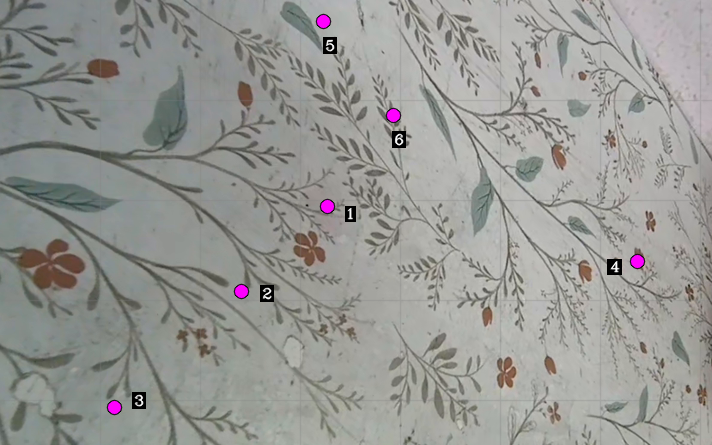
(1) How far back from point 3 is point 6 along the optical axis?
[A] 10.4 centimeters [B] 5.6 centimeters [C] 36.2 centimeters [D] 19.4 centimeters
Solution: [A]
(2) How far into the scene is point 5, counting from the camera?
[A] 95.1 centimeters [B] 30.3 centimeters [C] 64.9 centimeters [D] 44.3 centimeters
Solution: [B]
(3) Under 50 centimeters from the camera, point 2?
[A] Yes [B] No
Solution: [A]
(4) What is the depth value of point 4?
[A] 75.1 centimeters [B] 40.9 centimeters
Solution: [B]
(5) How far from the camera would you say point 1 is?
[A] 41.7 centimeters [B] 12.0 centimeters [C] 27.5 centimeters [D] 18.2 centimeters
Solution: [C]
